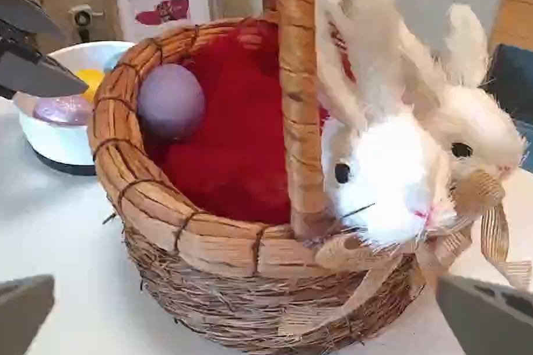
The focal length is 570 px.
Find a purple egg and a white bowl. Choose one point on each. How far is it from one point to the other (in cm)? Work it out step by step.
Purple egg: at (170, 97), depth ≈ 34.1 cm
White bowl: at (61, 146), depth ≈ 44.0 cm
Gap in the image plane ≈ 10.4 cm
Depth gap = 44.0 - 34.1 = 9.9 cm
Distance = √(gap in the image plane² + depth gap²) = √(10.4² + 9.9²) = 14.4 cm
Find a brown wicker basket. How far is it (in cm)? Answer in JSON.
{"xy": [242, 282], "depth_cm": 27.5}
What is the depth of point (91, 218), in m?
0.423
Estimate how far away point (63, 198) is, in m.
0.441
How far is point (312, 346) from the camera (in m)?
0.325
